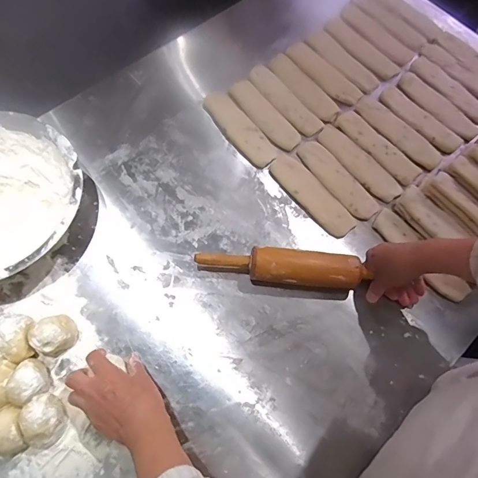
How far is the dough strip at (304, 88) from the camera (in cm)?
74.9
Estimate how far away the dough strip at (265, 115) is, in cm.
70.9
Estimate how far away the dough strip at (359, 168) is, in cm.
68.1
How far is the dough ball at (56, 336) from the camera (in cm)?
51.9
